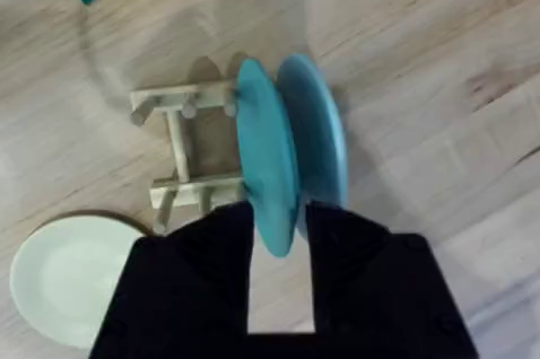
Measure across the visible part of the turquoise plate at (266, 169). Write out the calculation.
True size ≈ 10.9 cm
Edges: (252, 58), (283, 257)
Size in the image = √((283 − 252)² + (257 − 58)²) = 201 px
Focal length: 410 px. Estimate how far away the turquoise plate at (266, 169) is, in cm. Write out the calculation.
Distance = focal length × true size / size in the image = 410 × 10.9 / 201 = 22.2 cm
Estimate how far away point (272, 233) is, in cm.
23.9
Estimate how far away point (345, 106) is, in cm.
30.3
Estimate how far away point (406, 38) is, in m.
0.294
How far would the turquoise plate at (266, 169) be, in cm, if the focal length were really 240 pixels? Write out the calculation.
Distance = focal length × true size / size in the image = 240 × 10.9 / 201 = 13.0 cm
